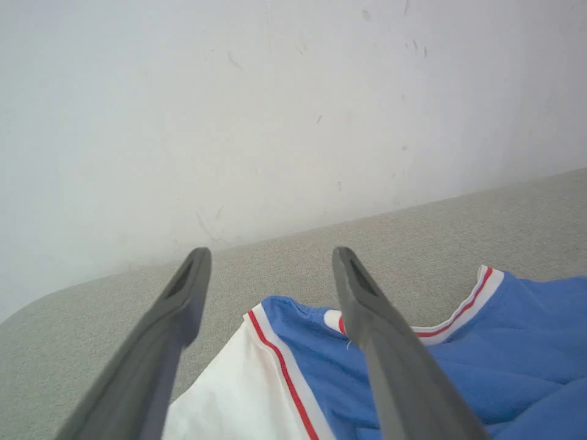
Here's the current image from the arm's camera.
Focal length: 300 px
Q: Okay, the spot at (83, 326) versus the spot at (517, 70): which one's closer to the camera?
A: spot at (83, 326)
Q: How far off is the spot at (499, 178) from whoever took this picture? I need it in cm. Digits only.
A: 63.5
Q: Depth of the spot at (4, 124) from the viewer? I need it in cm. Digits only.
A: 40.9
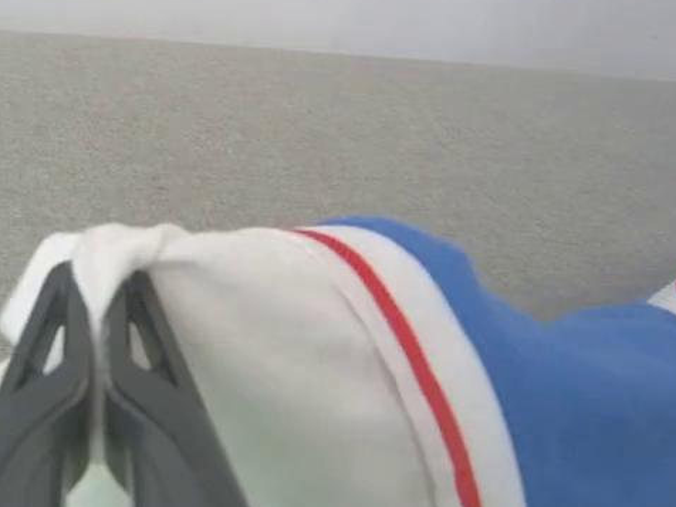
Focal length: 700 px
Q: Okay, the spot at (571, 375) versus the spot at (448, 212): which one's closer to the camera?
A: spot at (571, 375)
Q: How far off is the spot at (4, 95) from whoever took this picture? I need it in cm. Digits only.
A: 32.3
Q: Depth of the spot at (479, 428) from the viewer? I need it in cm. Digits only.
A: 12.8
